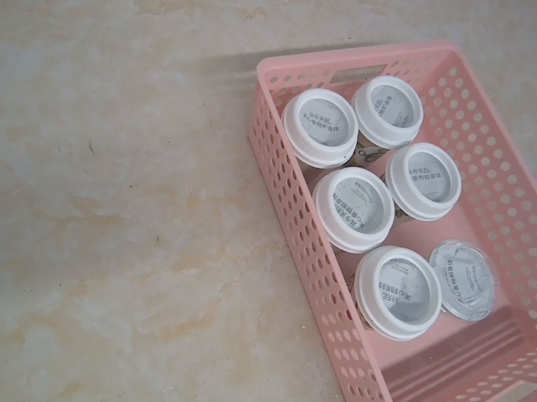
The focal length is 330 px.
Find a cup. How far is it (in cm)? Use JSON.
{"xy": [386, 102], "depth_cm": 32.3}
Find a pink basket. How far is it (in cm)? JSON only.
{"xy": [501, 368], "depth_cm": 32.6}
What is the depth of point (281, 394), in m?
0.29
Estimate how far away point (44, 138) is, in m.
0.31
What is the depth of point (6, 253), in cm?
27.2
